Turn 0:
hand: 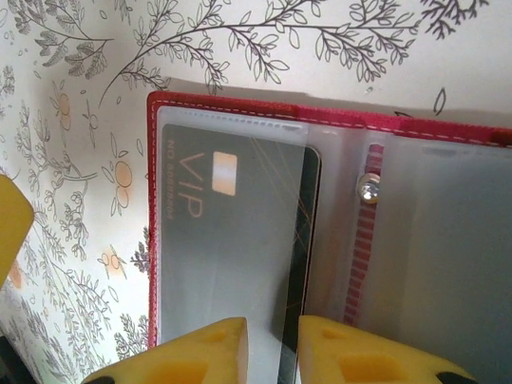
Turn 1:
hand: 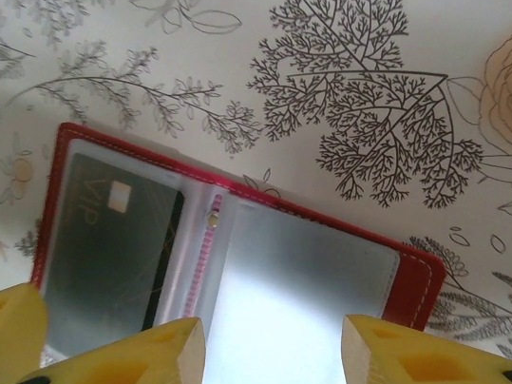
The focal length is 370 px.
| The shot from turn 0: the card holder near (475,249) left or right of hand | right |
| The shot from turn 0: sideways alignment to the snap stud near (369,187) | 21 mm to the right |
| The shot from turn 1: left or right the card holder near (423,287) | right |
